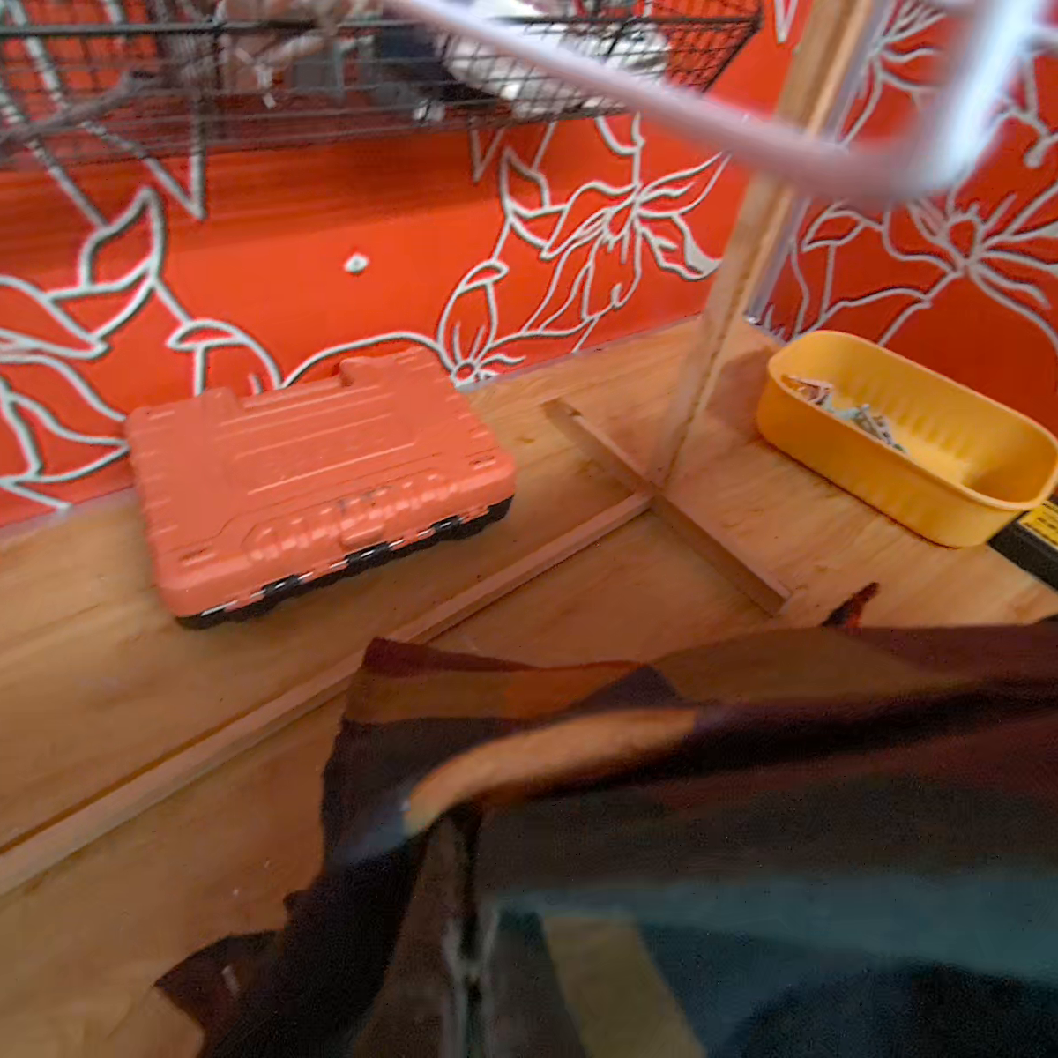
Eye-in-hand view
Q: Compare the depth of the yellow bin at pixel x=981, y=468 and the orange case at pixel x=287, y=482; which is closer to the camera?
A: The orange case is closer.
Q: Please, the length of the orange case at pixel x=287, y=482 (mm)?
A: Maybe 259 millimetres.
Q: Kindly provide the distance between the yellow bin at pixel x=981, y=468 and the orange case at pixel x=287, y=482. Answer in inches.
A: ~26.0 inches
